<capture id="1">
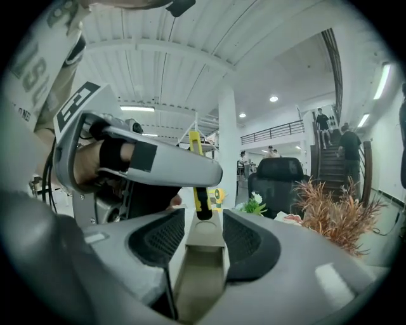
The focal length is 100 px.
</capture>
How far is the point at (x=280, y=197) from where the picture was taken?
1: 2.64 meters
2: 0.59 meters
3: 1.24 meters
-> 2
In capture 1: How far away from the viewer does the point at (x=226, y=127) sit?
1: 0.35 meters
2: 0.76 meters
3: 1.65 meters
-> 3
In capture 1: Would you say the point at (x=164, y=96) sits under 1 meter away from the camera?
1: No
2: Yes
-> 1
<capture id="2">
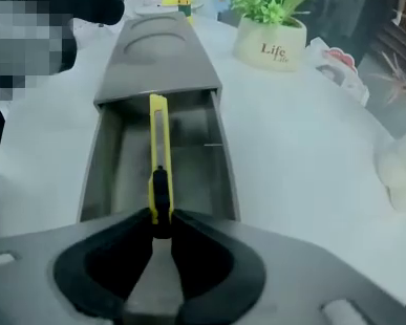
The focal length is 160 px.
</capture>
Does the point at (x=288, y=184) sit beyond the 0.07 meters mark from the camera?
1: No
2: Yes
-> 2
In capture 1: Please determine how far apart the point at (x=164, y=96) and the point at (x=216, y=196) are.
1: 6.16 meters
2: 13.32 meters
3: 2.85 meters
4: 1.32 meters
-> 3
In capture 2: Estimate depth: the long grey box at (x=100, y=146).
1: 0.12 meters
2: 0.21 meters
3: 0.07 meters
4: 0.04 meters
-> 1
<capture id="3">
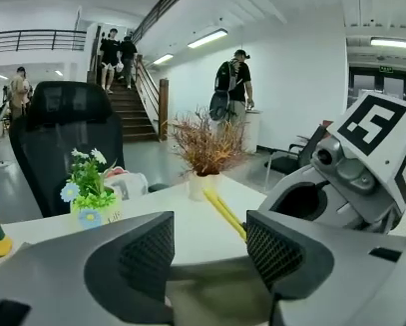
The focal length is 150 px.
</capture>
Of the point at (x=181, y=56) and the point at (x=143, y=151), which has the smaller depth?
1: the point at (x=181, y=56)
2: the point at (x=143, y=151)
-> 2
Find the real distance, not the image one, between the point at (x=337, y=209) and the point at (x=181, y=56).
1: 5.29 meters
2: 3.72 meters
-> 1
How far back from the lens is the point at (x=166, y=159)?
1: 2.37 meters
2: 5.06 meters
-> 1
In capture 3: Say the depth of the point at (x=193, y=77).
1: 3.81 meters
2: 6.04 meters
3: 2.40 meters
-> 1
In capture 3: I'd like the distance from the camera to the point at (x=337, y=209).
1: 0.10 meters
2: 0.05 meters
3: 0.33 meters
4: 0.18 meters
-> 1
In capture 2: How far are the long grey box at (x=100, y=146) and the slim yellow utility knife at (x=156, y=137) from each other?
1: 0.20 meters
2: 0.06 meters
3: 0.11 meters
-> 2
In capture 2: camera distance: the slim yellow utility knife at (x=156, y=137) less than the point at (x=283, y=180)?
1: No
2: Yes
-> 2
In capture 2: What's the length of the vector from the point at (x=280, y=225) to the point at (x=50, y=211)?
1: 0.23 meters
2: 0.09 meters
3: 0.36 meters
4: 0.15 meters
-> 1
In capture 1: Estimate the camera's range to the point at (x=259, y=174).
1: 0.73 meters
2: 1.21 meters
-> 1
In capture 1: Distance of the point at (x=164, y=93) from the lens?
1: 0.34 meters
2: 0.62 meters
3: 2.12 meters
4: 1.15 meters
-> 3
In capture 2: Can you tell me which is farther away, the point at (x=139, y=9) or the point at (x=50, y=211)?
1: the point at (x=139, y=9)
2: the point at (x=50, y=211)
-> 1
